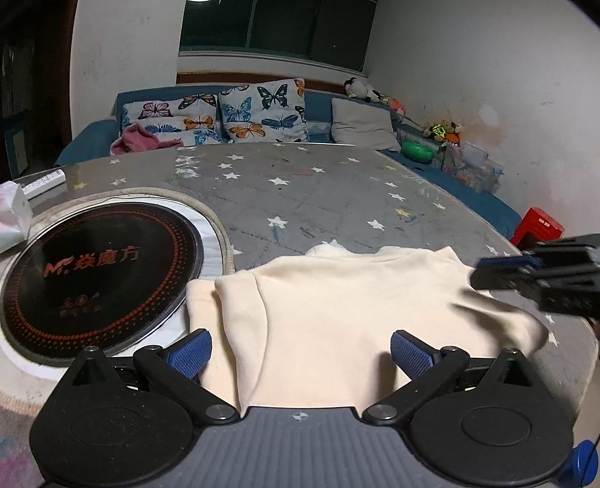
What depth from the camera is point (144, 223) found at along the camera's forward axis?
0.274 metres

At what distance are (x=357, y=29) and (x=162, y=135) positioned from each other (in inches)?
98.84

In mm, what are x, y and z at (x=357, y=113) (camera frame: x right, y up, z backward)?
(442, 1182, -1942)

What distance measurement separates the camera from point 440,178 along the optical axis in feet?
5.471

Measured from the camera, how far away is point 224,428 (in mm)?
53

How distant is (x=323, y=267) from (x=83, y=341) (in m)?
0.196

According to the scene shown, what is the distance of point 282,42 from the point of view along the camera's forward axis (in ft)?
6.832

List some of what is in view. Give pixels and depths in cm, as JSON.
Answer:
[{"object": "red stool", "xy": [540, 225], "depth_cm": 119.9}, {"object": "cream garment", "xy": [337, 311], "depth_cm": 18.6}, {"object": "black round cooktop", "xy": [98, 270], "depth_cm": 20.7}, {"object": "grey star-patterned table", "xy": [300, 195], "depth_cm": 37.0}]

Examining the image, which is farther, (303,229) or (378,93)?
(378,93)

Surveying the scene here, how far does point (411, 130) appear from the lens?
2118 mm

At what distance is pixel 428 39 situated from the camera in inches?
68.96

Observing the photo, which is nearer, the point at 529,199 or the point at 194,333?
the point at 194,333

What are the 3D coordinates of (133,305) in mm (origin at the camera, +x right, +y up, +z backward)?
(-132, -32, -189)

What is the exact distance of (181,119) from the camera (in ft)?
4.522

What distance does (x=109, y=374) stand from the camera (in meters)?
0.065

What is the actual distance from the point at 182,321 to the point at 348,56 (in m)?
3.282

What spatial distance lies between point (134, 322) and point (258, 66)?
2502mm

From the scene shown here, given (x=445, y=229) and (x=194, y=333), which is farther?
(x=445, y=229)
